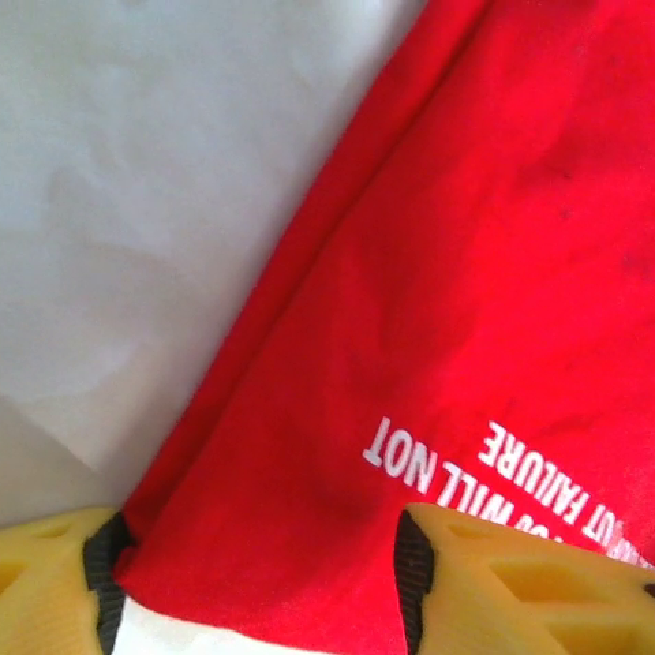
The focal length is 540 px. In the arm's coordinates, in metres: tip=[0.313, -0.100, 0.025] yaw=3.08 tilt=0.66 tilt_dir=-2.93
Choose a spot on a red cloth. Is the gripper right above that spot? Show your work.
Red cloth: at (479, 351)
Where the gripper would land: (253, 522)
Offset right in the picture ≈ 0.057 m
Offset up in the picture ≈ 0.023 m
Picture right, in the arm's axes = (cos(yaw), sin(yaw)) = (cos(3.08), sin(3.08)) = (-0.998, 0.062)
Picture up, in the arm's axes = (-sin(yaw), cos(yaw)) = (-0.062, -0.998)
Move = offset right × picture right + offset up × picture up = 0.057 × (-0.998, 0.062) + 0.023 × (-0.062, -0.998) = (-0.058, -0.019) m
Target = tip + move = (0.313, -0.100) + (-0.058, -0.019) = (0.255, -0.119) m
Distance to move = √((-0.058)² + (-0.019)²) = 0.061 m
Lined up (within 0.02 m)? 0.061 ≥ 0.02, so no
